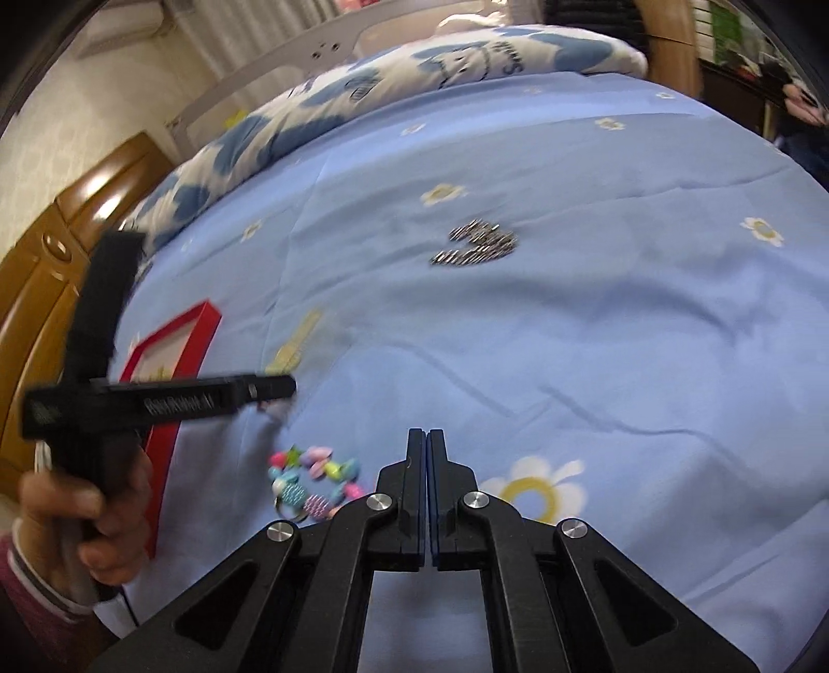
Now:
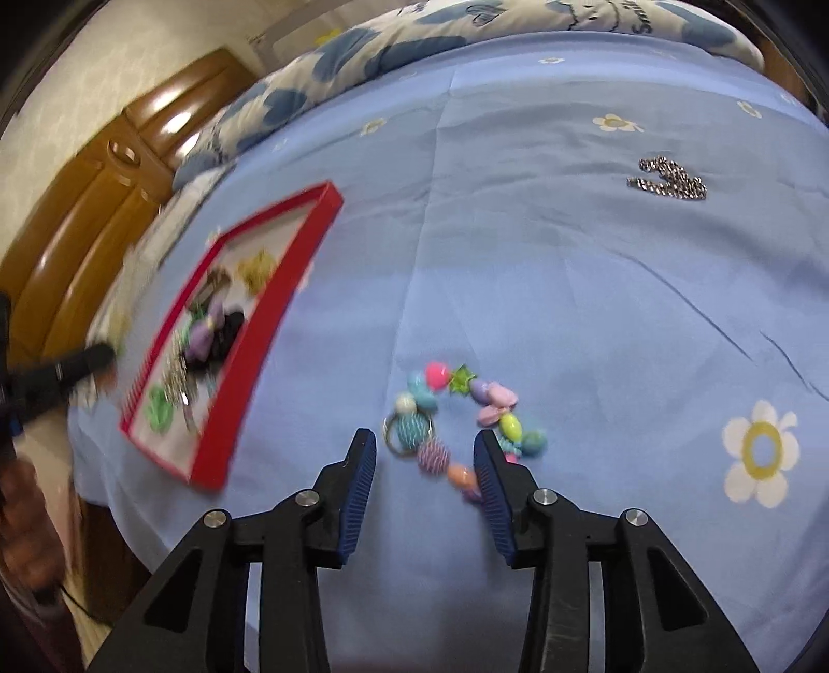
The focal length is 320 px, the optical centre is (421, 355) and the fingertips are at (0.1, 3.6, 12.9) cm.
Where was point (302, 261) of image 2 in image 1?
[189, 376]
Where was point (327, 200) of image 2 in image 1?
[205, 318]
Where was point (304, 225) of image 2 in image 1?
[187, 344]
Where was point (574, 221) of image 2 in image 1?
[365, 320]
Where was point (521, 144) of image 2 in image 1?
[351, 241]
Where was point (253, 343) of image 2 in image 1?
[159, 448]
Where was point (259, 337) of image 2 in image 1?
[163, 442]
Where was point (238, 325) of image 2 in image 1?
[150, 430]
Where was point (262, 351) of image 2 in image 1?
[168, 453]
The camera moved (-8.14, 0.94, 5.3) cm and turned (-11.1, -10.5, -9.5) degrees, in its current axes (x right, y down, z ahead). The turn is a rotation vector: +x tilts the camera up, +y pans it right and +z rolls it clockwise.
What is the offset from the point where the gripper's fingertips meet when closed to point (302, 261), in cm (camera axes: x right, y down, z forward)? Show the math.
Same point in image 1: (189, 376)
Lens distortion: too large to triangulate
Depth ≈ 23.8 cm
Right of the camera ≈ -9.6 cm
Down from the camera ≈ -7.6 cm
Offset = (right, down, depth) − fingertips = (-9.6, -7.6, 23.8) − (0.1, 3.6, 12.9) = (-9.7, -11.2, 10.9) cm
Would the fingertips close on that exact spot? no
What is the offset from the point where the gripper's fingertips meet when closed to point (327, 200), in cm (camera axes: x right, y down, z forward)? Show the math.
Same point in image 1: (205, 318)
Lens distortion: too large to triangulate
Depth ≈ 26.2 cm
Right of the camera ≈ -8.7 cm
Down from the camera ≈ -14.4 cm
Offset = (right, down, depth) − fingertips = (-8.7, -14.4, 26.2) − (0.1, 3.6, 12.9) = (-8.8, -18.0, 13.3) cm
Would the fingertips close on that exact spot? no
